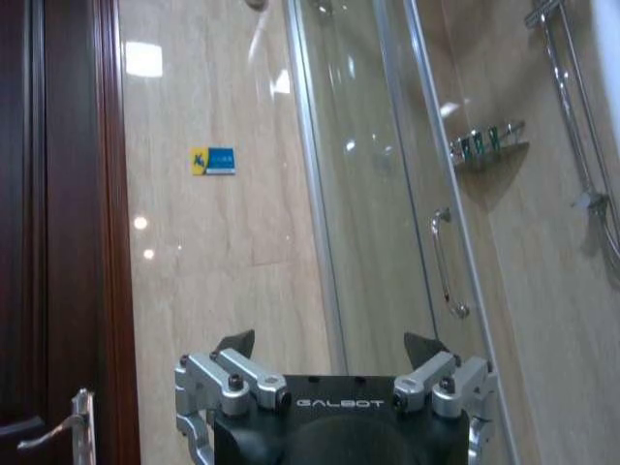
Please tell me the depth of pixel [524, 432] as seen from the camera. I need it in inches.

Approximately 45.2 in

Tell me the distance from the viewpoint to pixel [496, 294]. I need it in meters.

Approximately 1.231 m

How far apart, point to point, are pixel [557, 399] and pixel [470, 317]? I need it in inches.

Approximately 35.3 in

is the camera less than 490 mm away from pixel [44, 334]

Nope

